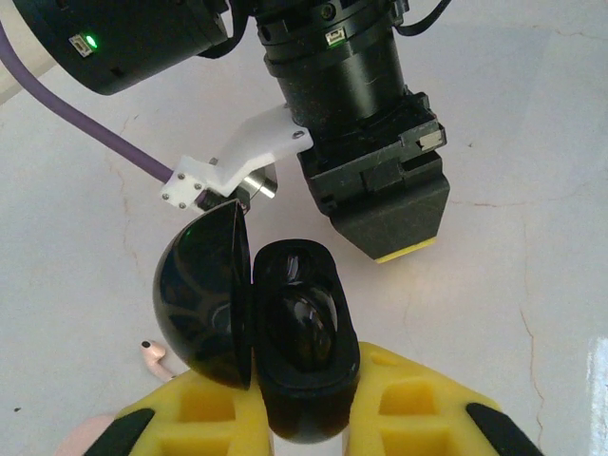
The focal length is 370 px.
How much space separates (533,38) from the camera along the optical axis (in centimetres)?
36.5

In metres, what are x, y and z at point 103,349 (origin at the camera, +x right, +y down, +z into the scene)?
(-0.132, 0.080, 0.243)

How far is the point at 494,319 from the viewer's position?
211 millimetres

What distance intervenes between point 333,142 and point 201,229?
10.7 centimetres

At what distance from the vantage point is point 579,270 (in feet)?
0.72

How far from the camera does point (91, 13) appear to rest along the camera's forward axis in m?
0.13

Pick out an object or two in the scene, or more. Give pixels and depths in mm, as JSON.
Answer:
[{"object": "black charging case", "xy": [302, 332], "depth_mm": 69}, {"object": "pale earbud", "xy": [153, 354], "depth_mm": 222}]

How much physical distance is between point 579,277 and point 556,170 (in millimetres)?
88

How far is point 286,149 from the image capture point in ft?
0.56

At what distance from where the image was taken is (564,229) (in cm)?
23.7

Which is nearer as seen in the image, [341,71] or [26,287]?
[341,71]

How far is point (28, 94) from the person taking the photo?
484 millimetres

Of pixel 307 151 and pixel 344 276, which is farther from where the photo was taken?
pixel 344 276

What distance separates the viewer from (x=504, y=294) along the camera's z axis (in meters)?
0.22

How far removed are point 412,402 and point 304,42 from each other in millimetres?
131

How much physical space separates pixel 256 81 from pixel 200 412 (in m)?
0.39

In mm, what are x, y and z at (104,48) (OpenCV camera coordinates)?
(-72, -64, 133)

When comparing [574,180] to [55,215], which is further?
[55,215]
